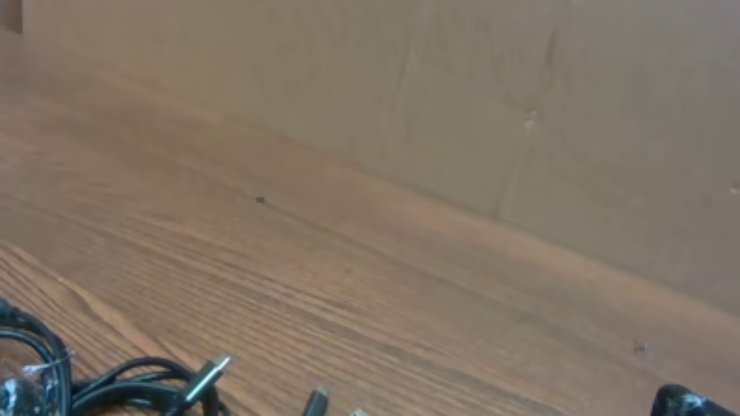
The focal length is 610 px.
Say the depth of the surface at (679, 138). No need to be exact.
55 cm or so.

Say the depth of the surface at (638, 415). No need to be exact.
41 cm or so.

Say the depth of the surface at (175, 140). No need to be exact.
68 cm or so.

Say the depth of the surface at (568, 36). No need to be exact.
57 cm or so.

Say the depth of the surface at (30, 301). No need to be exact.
39 cm or so.

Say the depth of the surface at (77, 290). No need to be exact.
41 cm or so.

